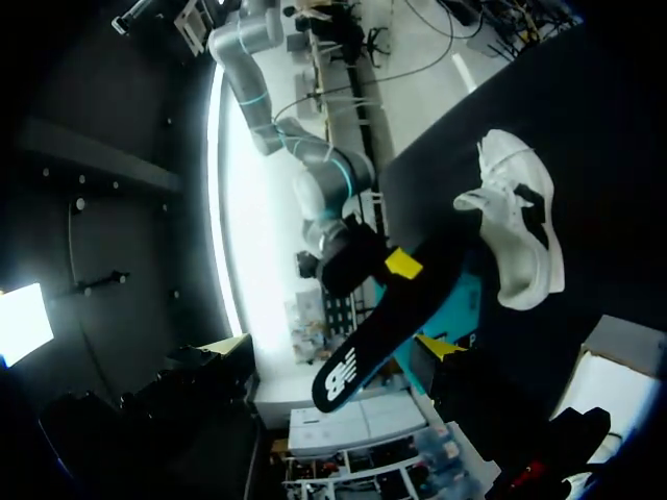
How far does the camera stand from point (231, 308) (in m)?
2.870

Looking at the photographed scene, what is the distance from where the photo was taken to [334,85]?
3080 millimetres

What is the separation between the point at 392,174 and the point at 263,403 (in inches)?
146.02

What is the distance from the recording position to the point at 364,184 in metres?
0.440

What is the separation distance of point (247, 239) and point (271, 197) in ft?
2.392

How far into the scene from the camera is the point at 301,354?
136.59 inches

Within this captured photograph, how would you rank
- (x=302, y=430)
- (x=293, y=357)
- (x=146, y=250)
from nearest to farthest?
(x=146, y=250) < (x=302, y=430) < (x=293, y=357)

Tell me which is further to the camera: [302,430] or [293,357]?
[293,357]

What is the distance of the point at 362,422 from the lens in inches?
94.79

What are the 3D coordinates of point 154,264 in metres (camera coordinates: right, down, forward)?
(-2.421, 0.103, 2.230)

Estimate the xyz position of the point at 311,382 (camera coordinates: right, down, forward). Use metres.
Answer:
(-0.412, 2.192, 3.352)

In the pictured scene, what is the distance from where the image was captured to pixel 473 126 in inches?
13.08

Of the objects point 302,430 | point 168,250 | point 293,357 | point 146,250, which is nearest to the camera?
point 146,250

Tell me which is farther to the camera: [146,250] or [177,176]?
[177,176]

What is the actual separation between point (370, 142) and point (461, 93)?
7.442ft

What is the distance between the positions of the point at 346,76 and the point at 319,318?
167.83 inches

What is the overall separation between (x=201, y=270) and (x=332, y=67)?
4.254 meters

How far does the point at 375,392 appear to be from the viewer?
2940mm

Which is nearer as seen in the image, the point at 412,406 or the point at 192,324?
the point at 412,406

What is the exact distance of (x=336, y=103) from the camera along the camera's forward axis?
2.881 meters

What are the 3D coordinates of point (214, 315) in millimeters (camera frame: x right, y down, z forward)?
(-1869, 911, 2962)

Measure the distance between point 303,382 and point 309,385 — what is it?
135 mm

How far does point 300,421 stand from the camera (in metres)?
2.540
